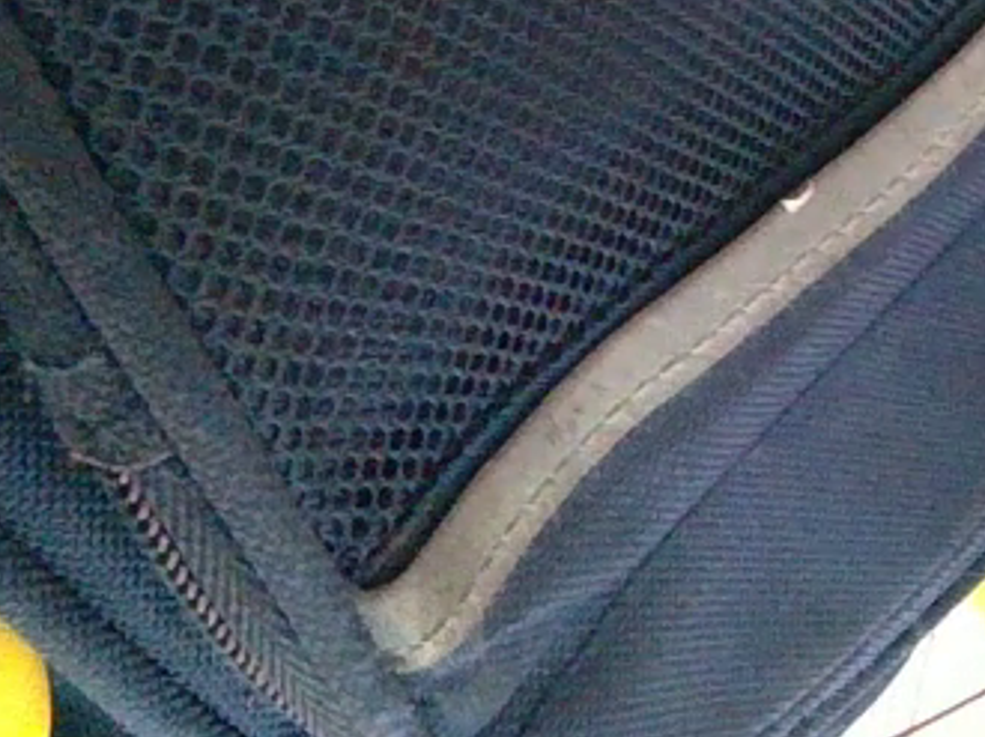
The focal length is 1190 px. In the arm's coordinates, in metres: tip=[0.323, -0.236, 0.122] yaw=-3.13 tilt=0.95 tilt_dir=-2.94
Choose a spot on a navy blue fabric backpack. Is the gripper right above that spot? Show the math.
Navy blue fabric backpack: pixel (637, 252)
Going straight down, the gripper lands at: (538, 618)
Error right in the picture ≈ 0.020 m
Error up in the picture ≈ 0.026 m
Picture right, in the arm's axes = (cos(yaw), sin(yaw)) = (cos(-3.13), sin(-3.13)) = (-1.000, -0.012)
Picture up, in the arm's axes = (-sin(yaw), cos(yaw)) = (0.012, -1.000)
Move = error right × picture right + error up × picture up = 0.020 × (-1.000, -0.012) + 0.026 × (0.012, -1.000) = (-0.020, -0.026) m
New position = tip + move = (0.323, -0.236) + (-0.020, -0.026) = (0.303, -0.262) m
Length of the move = √((-0.020)² + (-0.026)²) = 0.033 m
Lined up (within 0.02 m)? 0.033 ≥ 0.02, so no
